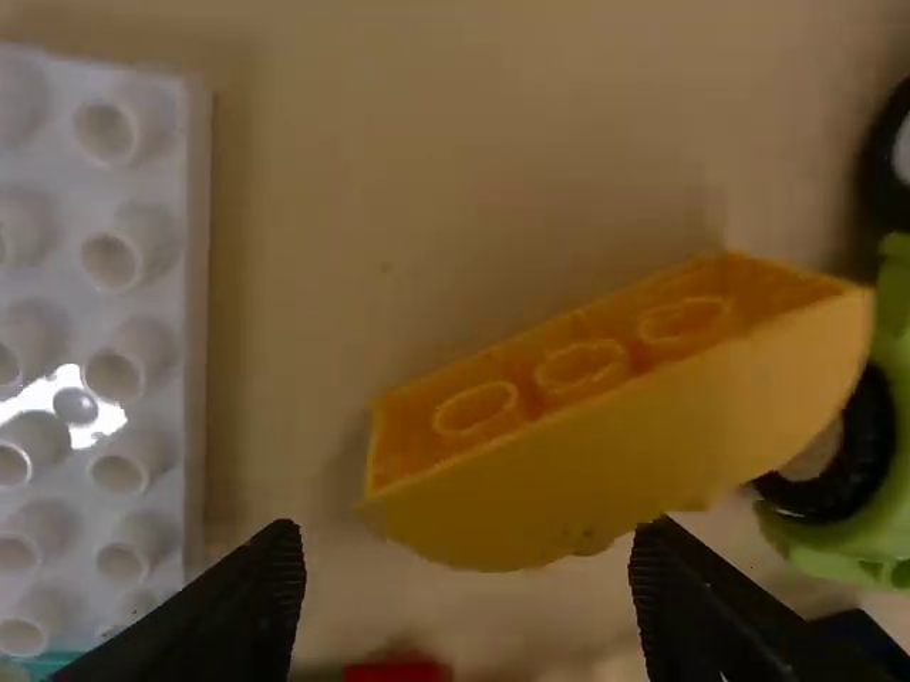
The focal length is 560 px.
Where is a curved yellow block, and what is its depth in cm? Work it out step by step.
Pixel: (700, 411)
Edges: (372, 526), (871, 305)
Span in the image = sqrt((871 - 372)**2 + (526 - 305)**2) = 546 px
Real span ~ 6.8 cm
Distance = focal length * real span / span in the image = 560 * 6.8 / 546 = 7.0 cm
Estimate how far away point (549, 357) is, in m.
0.086
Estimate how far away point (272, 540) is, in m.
0.081
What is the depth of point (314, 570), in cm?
11.1
